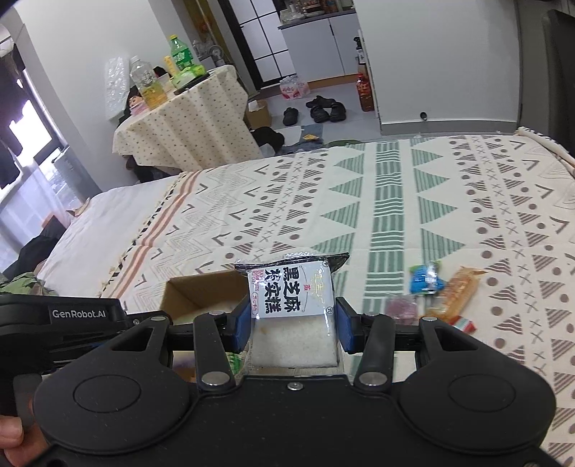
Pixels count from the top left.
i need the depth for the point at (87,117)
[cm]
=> 118.8cm, roughly.
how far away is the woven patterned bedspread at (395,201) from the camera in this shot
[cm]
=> 45.5cm.
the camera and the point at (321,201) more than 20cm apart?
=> yep
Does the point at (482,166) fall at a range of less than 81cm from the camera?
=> yep
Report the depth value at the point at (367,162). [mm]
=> The camera is 560mm from the point at (367,162).
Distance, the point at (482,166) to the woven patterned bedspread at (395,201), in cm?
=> Around 21.2cm.
